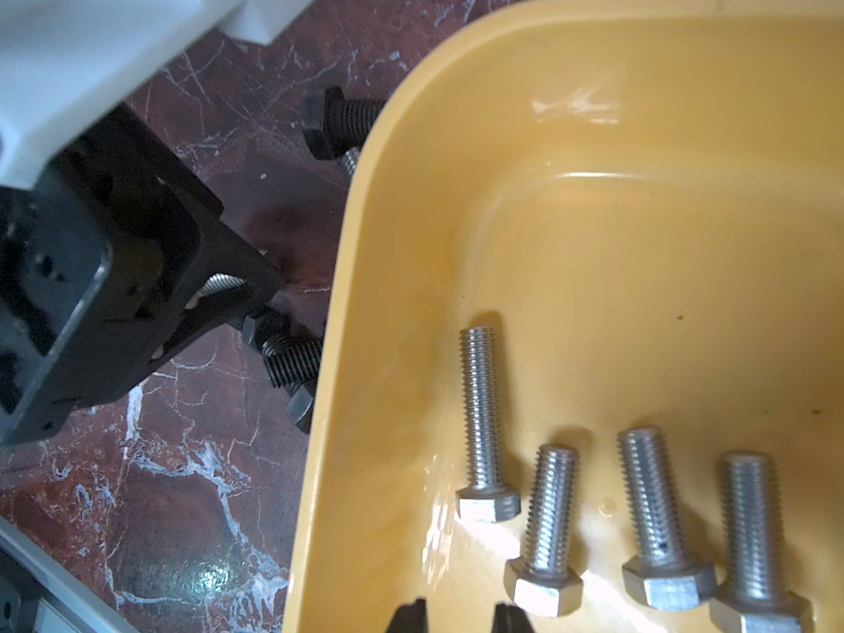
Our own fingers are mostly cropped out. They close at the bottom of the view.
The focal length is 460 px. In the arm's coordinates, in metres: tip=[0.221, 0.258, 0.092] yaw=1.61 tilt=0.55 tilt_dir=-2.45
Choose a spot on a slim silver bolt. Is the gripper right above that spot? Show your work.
Slim silver bolt: pixel (487, 501)
Where the gripper would land: (528, 511)
Gap right in the picture: about -0.013 m
Gap up in the picture: about 0.004 m
Picture right, in the arm's axes = (cos(yaw), sin(yaw)) = (cos(1.61), sin(1.61)) = (-0.039, 0.999)
Picture up, in the arm's axes = (-sin(yaw), cos(yaw)) = (-0.999, -0.039)
Move = gap right * picture right + gap up * picture up = -0.013 * (-0.039, 0.999) + 0.004 * (-0.999, -0.039) = (-0.003, -0.013) m
New position = tip + move = (0.221, 0.258) + (-0.003, -0.013) = (0.218, 0.245) m
Distance to move = sqrt((-0.003)^2 + (-0.013)^2) = 0.013 m
Lined up (within 0.02 m)? 0.013 < 0.02, so yes
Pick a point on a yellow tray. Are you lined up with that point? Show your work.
Yellow tray: pixel (770, 211)
Where the gripper would land: (528, 511)
Gap right in the picture: about 0.072 m
Gap up in the picture: about 0.092 m
Picture right, in the arm's axes = (cos(yaw), sin(yaw)) = (cos(1.61), sin(1.61)) = (-0.039, 0.999)
Picture up, in the arm's axes = (-sin(yaw), cos(yaw)) = (-0.999, -0.039)
Move = gap right * picture right + gap up * picture up = 0.072 * (-0.039, 0.999) + 0.092 * (-0.999, -0.039) = (-0.095, 0.068) m
New position = tip + move = (0.221, 0.258) + (-0.095, 0.068) = (0.126, 0.326) m
Distance to move = sqrt((-0.095)^2 + 0.068^2) = 0.117 m
Lined up (within 0.02 m)? 0.117 >= 0.02, so no
